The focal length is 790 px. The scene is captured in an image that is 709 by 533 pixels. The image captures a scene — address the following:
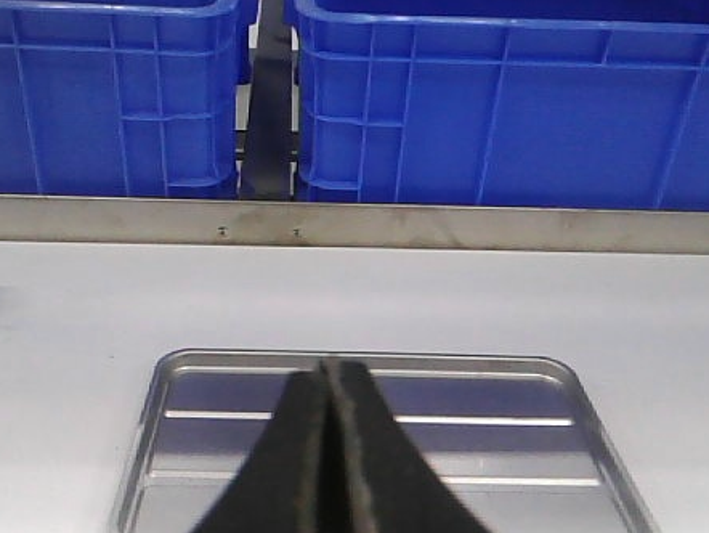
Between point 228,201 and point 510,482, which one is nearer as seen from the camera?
point 510,482

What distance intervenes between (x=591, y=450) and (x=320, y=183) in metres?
0.279

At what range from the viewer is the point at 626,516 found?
0.376 m

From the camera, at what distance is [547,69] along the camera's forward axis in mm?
547

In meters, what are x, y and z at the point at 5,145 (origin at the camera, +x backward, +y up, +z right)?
(-0.560, 0.088, -0.253)

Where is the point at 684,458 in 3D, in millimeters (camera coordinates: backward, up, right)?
(-422, -96, 167)

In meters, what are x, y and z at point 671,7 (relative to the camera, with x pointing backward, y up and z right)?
(-0.821, 0.267, 0.326)

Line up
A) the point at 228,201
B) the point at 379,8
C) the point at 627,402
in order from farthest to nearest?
1. the point at 379,8
2. the point at 228,201
3. the point at 627,402

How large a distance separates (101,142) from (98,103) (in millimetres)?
31

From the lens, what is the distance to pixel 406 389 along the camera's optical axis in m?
0.452

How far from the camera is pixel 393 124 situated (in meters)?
0.567

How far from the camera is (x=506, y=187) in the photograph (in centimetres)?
60.6

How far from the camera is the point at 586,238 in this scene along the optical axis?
62.2 centimetres

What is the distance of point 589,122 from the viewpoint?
22.60 inches

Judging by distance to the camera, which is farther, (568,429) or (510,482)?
(568,429)

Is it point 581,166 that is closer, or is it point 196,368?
point 196,368

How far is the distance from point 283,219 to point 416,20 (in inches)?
6.98

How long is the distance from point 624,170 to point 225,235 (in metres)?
0.304

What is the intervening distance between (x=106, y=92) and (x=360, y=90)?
17.8cm

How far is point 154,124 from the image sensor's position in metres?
0.555

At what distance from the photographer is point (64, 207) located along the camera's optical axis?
58.0 cm

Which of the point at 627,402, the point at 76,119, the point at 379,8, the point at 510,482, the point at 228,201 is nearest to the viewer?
the point at 510,482

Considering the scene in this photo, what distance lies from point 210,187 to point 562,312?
10.53 inches
